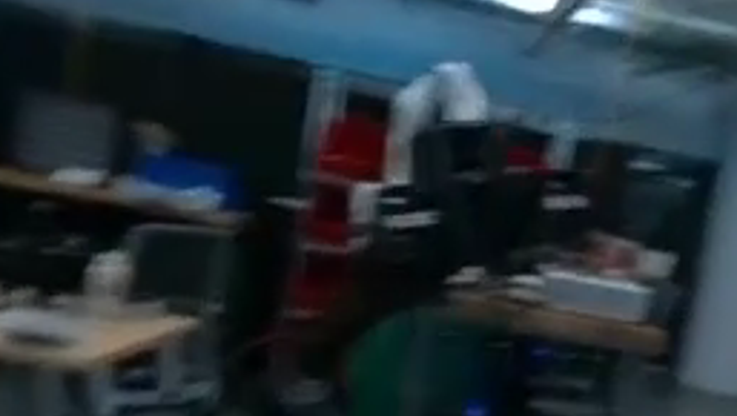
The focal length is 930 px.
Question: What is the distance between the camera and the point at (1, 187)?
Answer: 4.35 m

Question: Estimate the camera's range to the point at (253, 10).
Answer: 4.86 m

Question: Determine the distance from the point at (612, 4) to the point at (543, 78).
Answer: 0.52 m

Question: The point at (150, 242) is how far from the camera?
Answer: 3.18 m

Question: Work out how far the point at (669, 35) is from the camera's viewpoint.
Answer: 4.88 m

